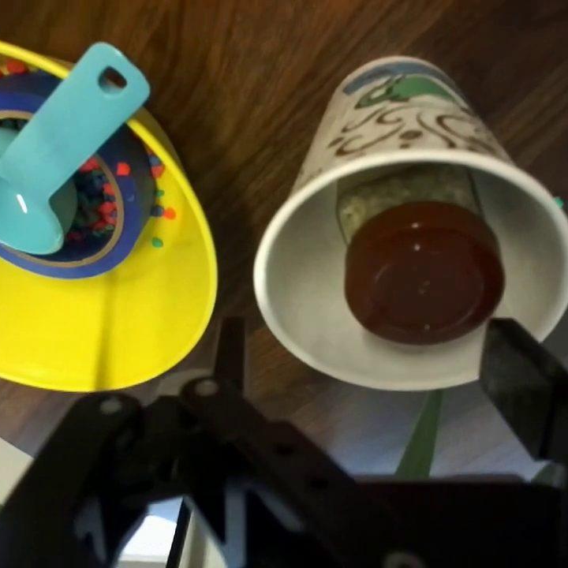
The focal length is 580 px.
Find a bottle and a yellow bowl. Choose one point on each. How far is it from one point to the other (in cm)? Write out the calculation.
Bottle: at (423, 265), depth ≈ 15.8 cm
Yellow bowl: at (90, 334), depth ≈ 30.7 cm
Offset across the image ≈ 13.7 cm
Depth offset = 30.7 - 15.8 = 14.9 cm
Distance = √(offset across the image² + depth offset²) = √(13.7² + 14.9²) = 20.2 cm
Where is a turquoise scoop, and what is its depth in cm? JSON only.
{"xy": [2, 172], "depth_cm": 22.6}
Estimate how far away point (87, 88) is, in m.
0.18
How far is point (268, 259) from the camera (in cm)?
16.9
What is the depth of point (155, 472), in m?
0.11
